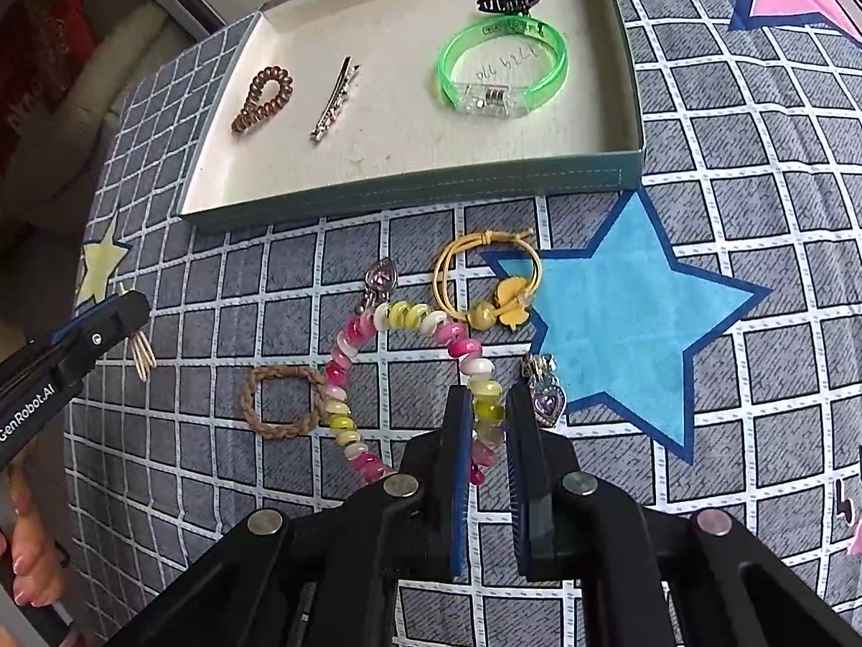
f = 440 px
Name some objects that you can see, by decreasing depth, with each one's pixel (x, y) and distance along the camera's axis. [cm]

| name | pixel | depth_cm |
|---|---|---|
| brown coil hair tie | [252, 112] | 27.8 |
| silver hair clip | [340, 92] | 26.5 |
| green plastic bracelet | [500, 100] | 22.3 |
| brown coil hair tie | [302, 425] | 21.3 |
| yellow bracelet | [514, 296] | 20.4 |
| silver hair clip | [548, 398] | 19.0 |
| colorful beaded necklace | [488, 409] | 13.5 |

